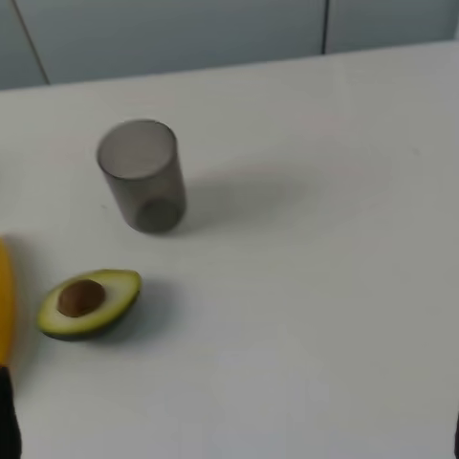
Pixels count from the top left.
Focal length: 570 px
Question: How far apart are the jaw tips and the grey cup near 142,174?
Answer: 39.6 cm

